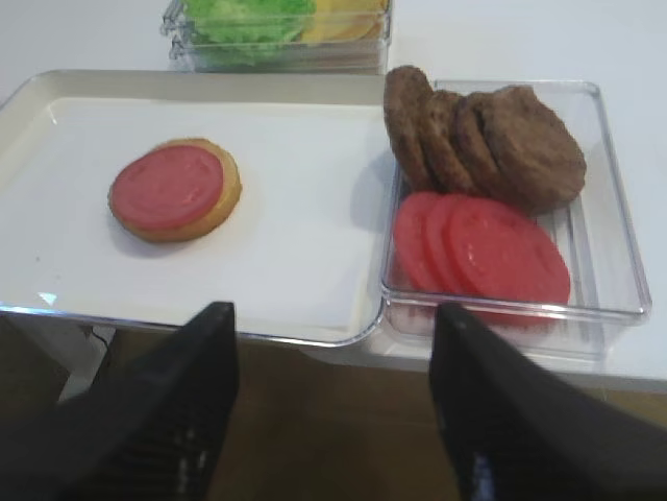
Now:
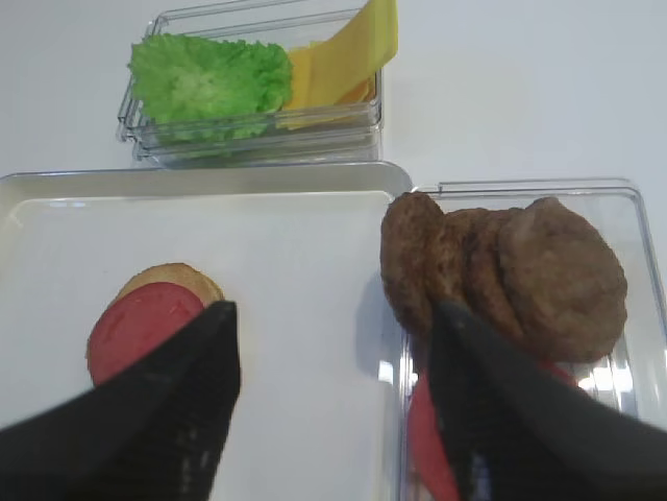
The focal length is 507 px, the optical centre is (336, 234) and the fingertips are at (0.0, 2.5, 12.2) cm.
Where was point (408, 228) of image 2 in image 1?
[408, 79]
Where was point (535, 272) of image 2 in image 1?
[510, 120]
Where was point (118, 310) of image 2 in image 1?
[141, 163]
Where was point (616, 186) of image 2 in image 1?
[579, 82]
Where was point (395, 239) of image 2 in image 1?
[397, 81]
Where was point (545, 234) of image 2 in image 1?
[520, 106]
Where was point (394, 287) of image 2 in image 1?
[393, 115]
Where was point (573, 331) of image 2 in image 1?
[539, 171]
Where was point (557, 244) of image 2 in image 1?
[529, 117]
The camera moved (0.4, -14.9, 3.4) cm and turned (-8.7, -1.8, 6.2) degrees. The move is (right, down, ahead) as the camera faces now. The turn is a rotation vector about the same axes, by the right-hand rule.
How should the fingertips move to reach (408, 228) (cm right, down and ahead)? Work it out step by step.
Same point in image 1: (408, 79)
Lens distortion: small
Without the rotation = (408, 79) rotated by (8.7, 1.8, -6.2) degrees = (407, -19)
Shift in y = -19 − 228 = -247 px
Pixels from centre = -19 − 234 = -253 px
Depth = (focal length × move down − pixels from centre × move ahead) / shift = (507 × (-14.9) − (-253) × 3.4) / (-247) = (-7554.3 − (-860.2)) / (-247) = -6694.1 / (-247) = 27.1 cm
Right of the camera = (x − centre x) × depth / focal length = (408 − 336) × 27.1 / 507 = 3.8 cm
Down from the camera = (y − centre y) × depth / focal length = (228 − 234) × 27.1 / 507 = -0.3 cm
Offset = (right, down, depth) − fingertips = (3.8, -0.3, 27.1) − (0.0, 2.5, 12.2) = (3.8, -2.8, 14.9) cm
Between the fingers? no
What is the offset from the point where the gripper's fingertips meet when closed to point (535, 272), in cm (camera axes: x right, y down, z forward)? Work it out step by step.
Same point in image 1: (510, 120)
Lens distortion: small
Without the rotation = (510, 120) rotated by (8.7, 1.8, -6.2) degrees = (519, 13)
Shift in y = 13 − 272 = -259 px
Pixels from centre = 13 − 234 = -221 px
Depth = (focal length × move down − pixels from centre × move ahead) / shift = (507 × (-14.9) − (-221) × 3.4) / (-259) = (-7554.3 − (-751.4)) / (-259) = -6802.9 / (-259) = 26.3 cm
Right of the camera = (x − centre x) × depth / focal length = (535 − 336) × 26.3 / 507 = 10.3 cm
Down from the camera = (y − centre y) × depth / focal length = (272 − 234) × 26.3 / 507 = 2.0 cm
Offset = (right, down, depth) − fingertips = (10.3, 2.0, 26.3) − (0.0, 2.5, 12.2) = (10.3, -0.5, 14.1) cm
Between the fingers? no
